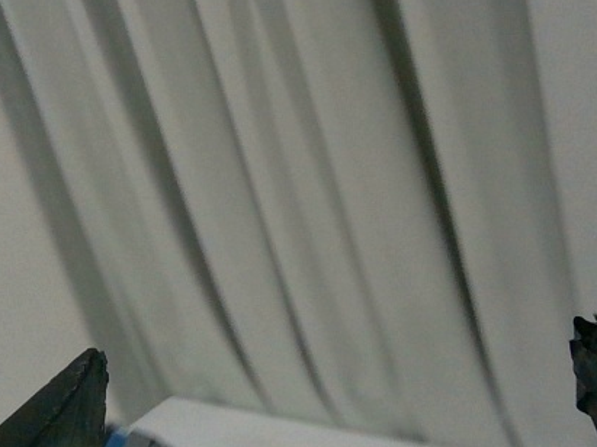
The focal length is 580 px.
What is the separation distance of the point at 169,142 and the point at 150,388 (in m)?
0.46

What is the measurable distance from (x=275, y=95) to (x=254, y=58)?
40 millimetres

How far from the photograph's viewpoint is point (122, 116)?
690 mm

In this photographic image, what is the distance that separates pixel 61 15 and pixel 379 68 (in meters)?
0.44

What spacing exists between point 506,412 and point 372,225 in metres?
0.22

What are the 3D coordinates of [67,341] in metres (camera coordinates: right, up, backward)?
(-0.342, -0.175, -0.840)

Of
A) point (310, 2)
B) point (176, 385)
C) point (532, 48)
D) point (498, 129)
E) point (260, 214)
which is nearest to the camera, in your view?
point (532, 48)

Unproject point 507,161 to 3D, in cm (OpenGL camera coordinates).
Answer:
(16.0, 4.7, -45.0)

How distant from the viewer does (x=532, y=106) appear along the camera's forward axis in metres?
0.43

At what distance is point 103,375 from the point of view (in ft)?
0.32

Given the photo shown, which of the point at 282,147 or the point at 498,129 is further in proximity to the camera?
the point at 282,147

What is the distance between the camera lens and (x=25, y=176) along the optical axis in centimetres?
80.1

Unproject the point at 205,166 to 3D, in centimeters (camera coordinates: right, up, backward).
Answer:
(-10.5, 6.5, -64.9)

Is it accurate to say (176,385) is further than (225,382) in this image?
Yes

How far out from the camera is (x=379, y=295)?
57.6 centimetres

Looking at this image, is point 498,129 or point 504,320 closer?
point 498,129

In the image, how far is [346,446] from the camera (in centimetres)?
71.3

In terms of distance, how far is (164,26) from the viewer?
1.964 feet

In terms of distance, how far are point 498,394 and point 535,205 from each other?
200 mm

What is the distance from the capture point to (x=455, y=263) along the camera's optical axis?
1.723 ft

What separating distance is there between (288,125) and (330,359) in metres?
0.28

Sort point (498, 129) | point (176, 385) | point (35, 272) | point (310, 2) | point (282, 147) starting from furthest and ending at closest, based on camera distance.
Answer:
point (176, 385) > point (35, 272) > point (282, 147) > point (310, 2) > point (498, 129)

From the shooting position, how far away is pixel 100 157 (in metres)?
0.77
